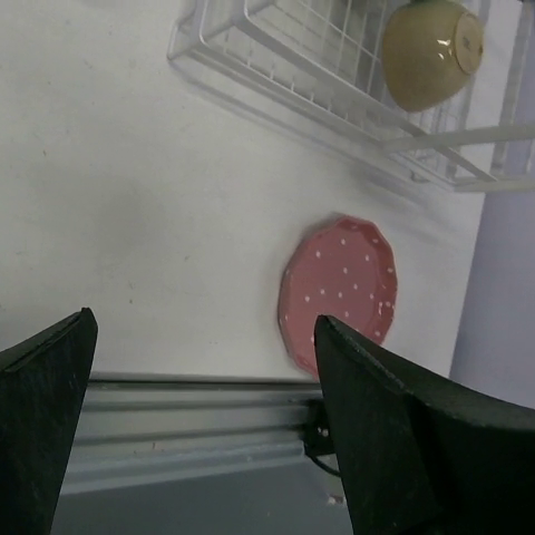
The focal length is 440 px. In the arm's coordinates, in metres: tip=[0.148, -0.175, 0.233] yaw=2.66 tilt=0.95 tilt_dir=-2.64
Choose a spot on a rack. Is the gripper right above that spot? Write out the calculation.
Rack: pixel (298, 60)
Spot straight below the gripper: (31, 260)
Gap right in the picture ≈ 0.169 m
Gap up in the picture ≈ 0.152 m
Picture right, in the arm's axes = (cos(yaw), sin(yaw)) = (cos(2.66), sin(2.66)) = (-0.886, 0.463)
Picture up, in the arm's axes = (-sin(yaw), cos(yaw)) = (-0.463, -0.886)
Move = gap right × picture right + gap up × picture up = 0.169 × (-0.886, 0.463) + 0.152 × (-0.463, -0.886) = (-0.220, -0.056) m
Target = tip + move = (0.148, -0.175) + (-0.220, -0.056) = (-0.072, -0.231) m
Distance to move = √((-0.220)² + (-0.056)²) = 0.227 m
Lined up (within 0.02 m)? 0.227 ≥ 0.02, so no
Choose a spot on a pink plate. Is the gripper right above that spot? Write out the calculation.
Pink plate: pixel (340, 273)
Spot straight below the gripper: (31, 260)
Gap right in the picture ≈ 0.340 m
Gap up in the picture ≈ -0.032 m
Picture right, in the arm's axes = (cos(yaw), sin(yaw)) = (cos(2.66), sin(2.66)) = (-0.886, 0.463)
Picture up, in the arm's axes = (-sin(yaw), cos(yaw)) = (-0.463, -0.886)
Move = gap right × picture right + gap up × picture up = 0.340 × (-0.886, 0.463) + (-0.032) × (-0.463, -0.886) = (-0.286, 0.186) m
Target = tip + move = (0.148, -0.175) + (-0.286, 0.186) = (-0.138, 0.011) m
Distance to move = √((-0.286)² + 0.186²) = 0.341 m
Lined up (within 0.02 m)? 0.341 ≥ 0.02, so no
